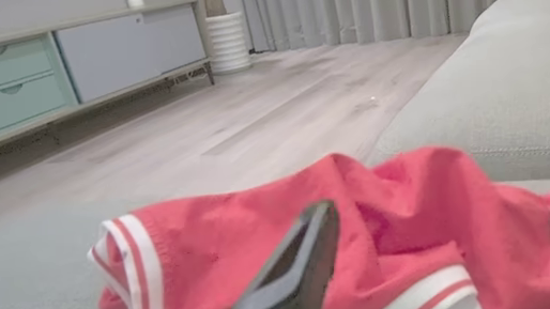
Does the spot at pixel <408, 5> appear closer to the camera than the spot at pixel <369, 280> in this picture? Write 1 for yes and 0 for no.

0

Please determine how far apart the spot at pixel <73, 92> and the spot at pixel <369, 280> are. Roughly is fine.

257cm

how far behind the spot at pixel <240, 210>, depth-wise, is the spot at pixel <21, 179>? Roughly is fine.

198cm

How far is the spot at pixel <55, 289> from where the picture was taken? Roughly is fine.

46cm

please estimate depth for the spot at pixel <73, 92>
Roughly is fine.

262cm

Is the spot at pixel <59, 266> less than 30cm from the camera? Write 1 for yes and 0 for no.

0

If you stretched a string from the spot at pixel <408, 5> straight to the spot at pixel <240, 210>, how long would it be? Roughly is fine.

383cm

